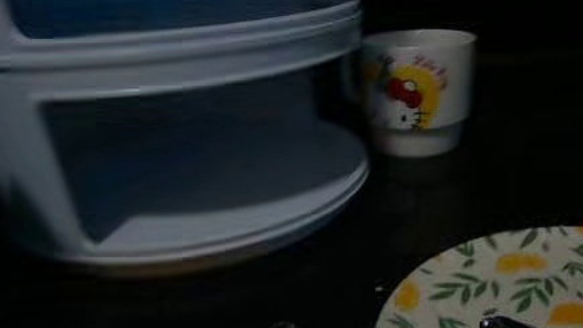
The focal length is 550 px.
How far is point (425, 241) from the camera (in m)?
0.31
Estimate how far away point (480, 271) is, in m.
0.27
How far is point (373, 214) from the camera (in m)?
0.34
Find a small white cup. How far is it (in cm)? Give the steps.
Position in the image: (414, 71)
Opposite edges: (362, 93), (469, 93)
Apparent span = 469 − 362 = 107 px
Physical span ≈ 7.9 cm
Distance from the camera = focal length × physical span / apparent span = 550 × 7.9 / 107 = 40.6 cm
